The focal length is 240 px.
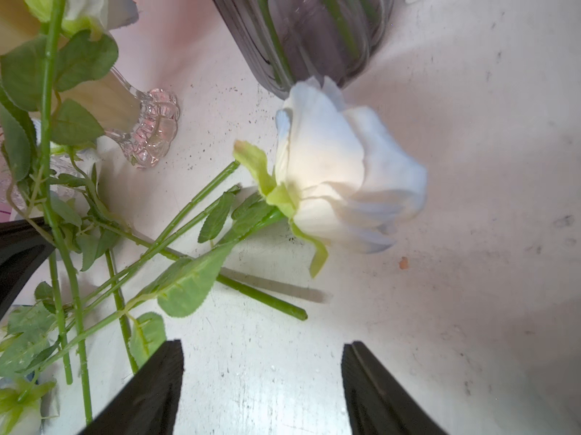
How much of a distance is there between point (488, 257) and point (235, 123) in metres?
0.202

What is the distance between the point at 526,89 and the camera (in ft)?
0.438

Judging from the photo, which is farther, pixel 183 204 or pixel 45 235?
pixel 183 204

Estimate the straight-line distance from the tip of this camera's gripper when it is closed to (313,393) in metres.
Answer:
0.078

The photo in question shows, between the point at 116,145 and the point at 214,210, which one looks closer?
the point at 214,210

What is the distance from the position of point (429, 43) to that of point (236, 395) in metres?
0.252

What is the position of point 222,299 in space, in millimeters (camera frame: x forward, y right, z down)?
(194, -56, 62)

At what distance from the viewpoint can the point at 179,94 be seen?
276 mm

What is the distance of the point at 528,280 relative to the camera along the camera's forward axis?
0.120 metres

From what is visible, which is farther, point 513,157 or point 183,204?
point 183,204

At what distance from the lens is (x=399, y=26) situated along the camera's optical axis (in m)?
0.169

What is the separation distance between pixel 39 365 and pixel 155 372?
310 mm

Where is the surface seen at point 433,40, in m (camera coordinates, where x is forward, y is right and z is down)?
(0.158, 0.086, -0.101)

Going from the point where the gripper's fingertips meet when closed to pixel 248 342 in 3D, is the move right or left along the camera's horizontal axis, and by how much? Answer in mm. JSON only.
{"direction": "left", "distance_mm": 22}

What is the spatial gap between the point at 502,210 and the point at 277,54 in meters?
0.142

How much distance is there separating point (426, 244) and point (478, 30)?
11.6 cm

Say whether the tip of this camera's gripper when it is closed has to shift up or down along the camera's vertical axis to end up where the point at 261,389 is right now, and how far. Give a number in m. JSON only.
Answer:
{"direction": "down", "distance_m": 0.059}

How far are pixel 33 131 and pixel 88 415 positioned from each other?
27.0cm

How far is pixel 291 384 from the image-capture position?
15.7 cm

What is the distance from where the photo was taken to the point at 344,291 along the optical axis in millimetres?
154

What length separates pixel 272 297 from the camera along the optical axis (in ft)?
0.559

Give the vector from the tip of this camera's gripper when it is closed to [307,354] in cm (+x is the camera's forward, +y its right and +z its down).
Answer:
(6.2, 1.9, 3.1)

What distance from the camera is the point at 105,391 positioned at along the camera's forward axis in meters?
0.239

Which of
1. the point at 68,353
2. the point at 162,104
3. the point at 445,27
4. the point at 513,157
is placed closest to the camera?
the point at 513,157

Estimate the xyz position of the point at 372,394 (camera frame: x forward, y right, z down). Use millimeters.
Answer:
(74, 23, 48)

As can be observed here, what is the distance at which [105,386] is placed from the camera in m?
0.240

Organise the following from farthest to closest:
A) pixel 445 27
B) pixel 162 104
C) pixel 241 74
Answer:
pixel 162 104
pixel 241 74
pixel 445 27
